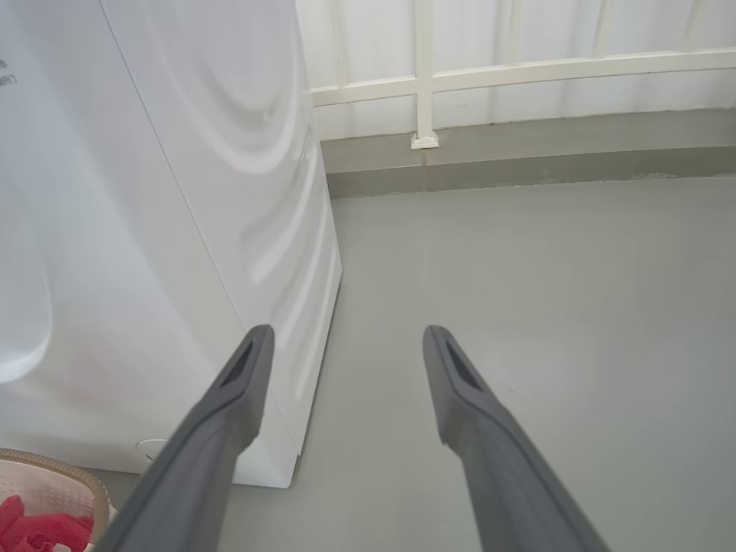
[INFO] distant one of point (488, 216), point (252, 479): point (488, 216)
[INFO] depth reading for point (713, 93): 41.9 inches
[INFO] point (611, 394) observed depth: 20.5 inches
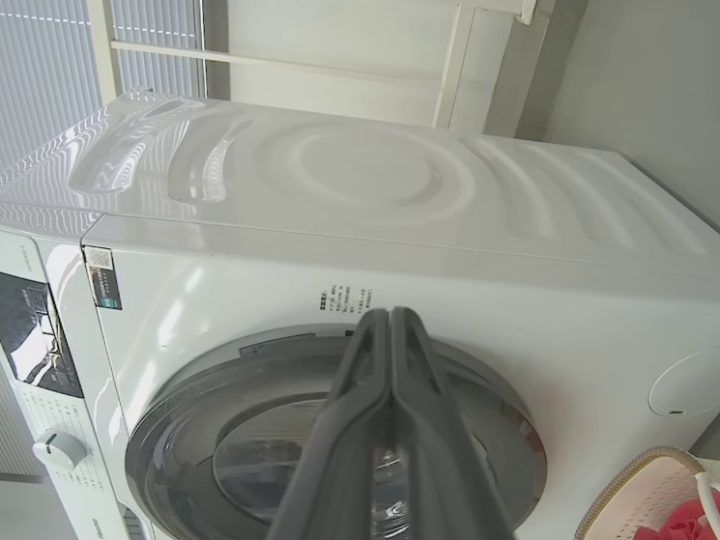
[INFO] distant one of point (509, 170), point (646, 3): point (646, 3)
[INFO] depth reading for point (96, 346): 18.6 inches
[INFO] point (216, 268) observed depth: 16.6 inches
